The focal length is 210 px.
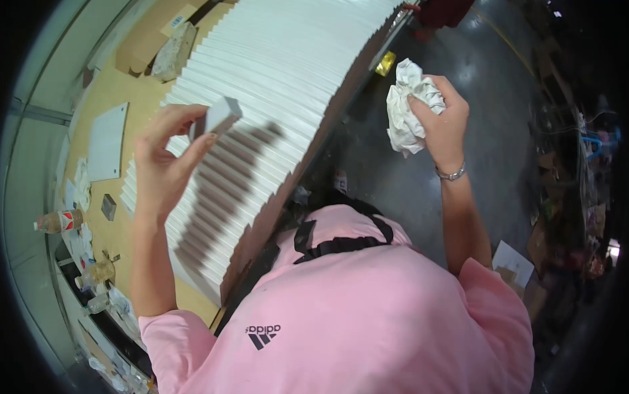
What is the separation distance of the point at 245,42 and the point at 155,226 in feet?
1.036

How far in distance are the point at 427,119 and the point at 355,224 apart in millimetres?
238

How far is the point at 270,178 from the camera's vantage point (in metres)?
0.282

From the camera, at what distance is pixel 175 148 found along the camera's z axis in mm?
174

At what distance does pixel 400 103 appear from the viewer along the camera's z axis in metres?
0.234

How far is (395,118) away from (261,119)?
18.8cm

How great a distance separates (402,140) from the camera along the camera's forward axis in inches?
10.57

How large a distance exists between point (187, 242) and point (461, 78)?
2.299 m

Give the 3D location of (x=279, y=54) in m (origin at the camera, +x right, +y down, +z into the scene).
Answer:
(-0.054, -0.224, 0.266)

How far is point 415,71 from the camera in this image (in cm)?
18.7

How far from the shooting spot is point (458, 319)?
0.429 feet

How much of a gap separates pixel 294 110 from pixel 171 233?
0.284 metres

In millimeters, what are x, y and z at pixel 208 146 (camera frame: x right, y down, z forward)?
(-112, -53, 194)

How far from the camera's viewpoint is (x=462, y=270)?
0.232 m

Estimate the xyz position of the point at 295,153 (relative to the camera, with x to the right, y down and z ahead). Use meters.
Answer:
(-0.026, -0.059, 0.279)

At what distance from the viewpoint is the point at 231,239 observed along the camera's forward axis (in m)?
0.290

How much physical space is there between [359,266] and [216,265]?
0.218 metres

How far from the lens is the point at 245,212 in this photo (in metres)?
0.286
